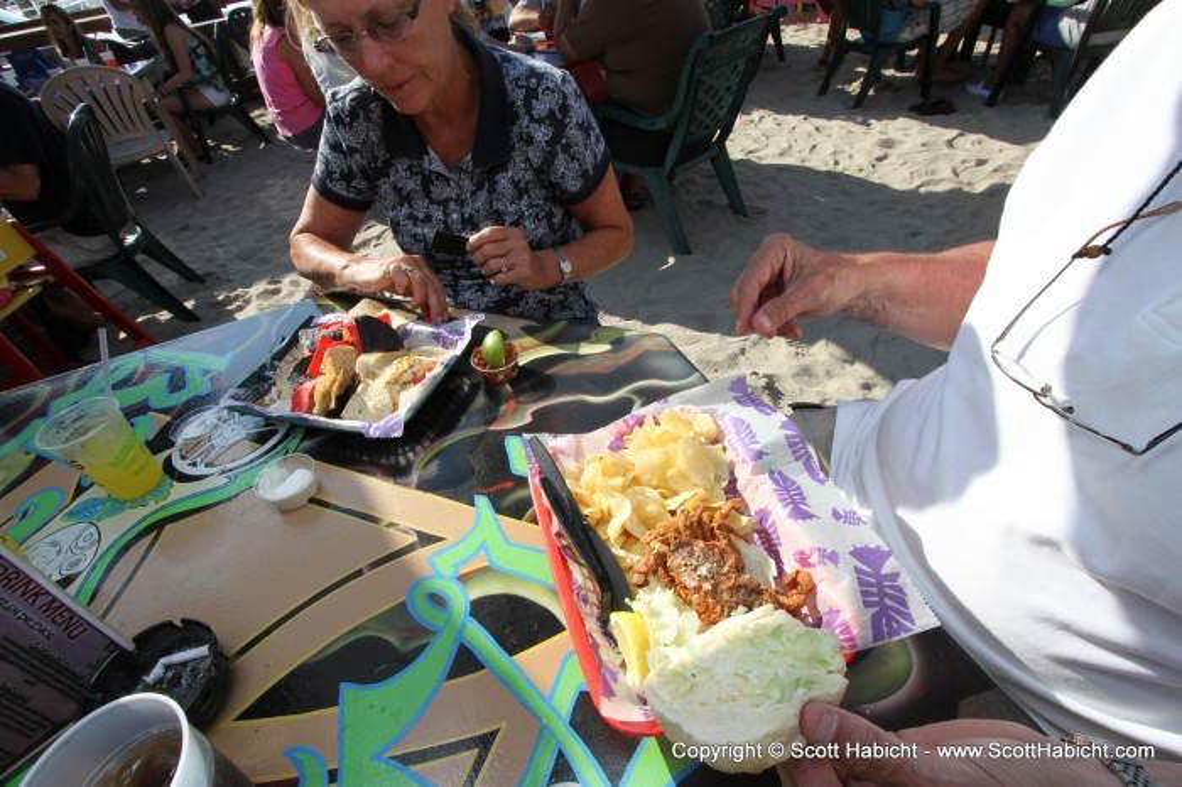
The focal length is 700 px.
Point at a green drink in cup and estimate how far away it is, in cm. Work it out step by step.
Location: (102, 448)
Edges: (54, 416), (156, 485)
Apparent span = sqrt((156 - 54)**2 + (485 - 416)**2) = 123 px
Actual span ~ 12.4 cm
Depth = focal length * actual span / apparent span = 700 * 12.4 / 123 = 70.6 cm
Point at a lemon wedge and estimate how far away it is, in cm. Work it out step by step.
Location: (632, 644)
Edges: (623, 612), (639, 689)
Apparent span = sqrt((639 - 623)**2 + (689 - 612)**2) = 79 px
Actual span ~ 6.2 cm
Depth = focal length * actual span / apparent span = 700 * 6.2 / 79 = 54.9 cm
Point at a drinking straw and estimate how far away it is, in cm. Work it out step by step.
Location: (105, 362)
Edges: (102, 328), (110, 397)
Apparent span = sqrt((110 - 102)**2 + (397 - 328)**2) = 69 px
Actual span ~ 7.4 cm
Depth = focal length * actual span / apparent span = 700 * 7.4 / 69 = 75.1 cm
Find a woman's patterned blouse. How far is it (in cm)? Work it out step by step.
Location: (482, 186)
Edges: (323, 146), (586, 196)
Apparent span = sqrt((586 - 323)**2 + (196 - 146)**2) = 268 px
Actual span ~ 38.5 cm
Depth = focal length * actual span / apparent span = 700 * 38.5 / 268 = 100.6 cm
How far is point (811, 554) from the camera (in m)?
0.593
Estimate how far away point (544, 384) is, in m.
0.795
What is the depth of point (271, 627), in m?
0.600
